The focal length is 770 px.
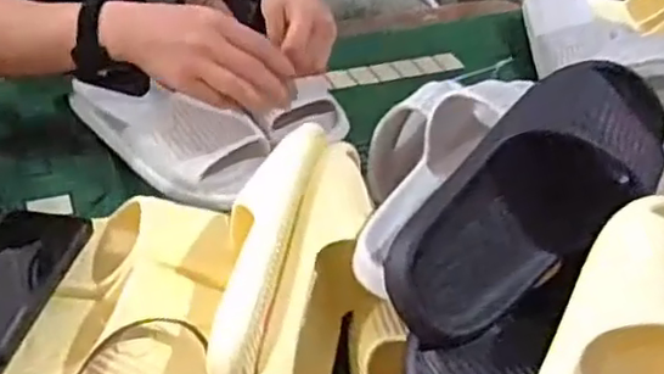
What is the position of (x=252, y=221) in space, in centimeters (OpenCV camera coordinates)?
(-5.7, 2.4, 55.4)

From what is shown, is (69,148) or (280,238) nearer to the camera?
(280,238)

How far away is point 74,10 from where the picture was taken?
72.4 cm

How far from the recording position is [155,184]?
0.738 metres

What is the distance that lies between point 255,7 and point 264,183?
0.282m

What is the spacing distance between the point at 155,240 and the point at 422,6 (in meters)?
0.683

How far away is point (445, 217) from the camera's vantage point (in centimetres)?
51.0

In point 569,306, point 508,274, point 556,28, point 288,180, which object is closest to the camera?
point 569,306

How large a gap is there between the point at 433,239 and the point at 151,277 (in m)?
0.215

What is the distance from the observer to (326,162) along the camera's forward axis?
0.615 m

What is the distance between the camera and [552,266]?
541mm

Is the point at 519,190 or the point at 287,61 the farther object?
the point at 287,61

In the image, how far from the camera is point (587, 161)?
51.3 cm

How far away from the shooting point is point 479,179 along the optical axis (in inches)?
21.03

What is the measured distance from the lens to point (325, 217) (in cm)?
58.0

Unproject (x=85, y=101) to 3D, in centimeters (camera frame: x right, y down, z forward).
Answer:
(-26.0, -9.0, 81.1)

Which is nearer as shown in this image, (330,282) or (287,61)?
(330,282)

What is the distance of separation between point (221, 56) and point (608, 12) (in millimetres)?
690

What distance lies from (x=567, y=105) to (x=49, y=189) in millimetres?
483

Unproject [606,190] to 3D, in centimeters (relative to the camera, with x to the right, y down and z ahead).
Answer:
(18.4, 0.2, 51.7)

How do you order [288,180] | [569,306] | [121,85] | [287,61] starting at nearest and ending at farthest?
1. [569,306]
2. [288,180]
3. [287,61]
4. [121,85]

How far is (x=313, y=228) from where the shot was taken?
57.0cm
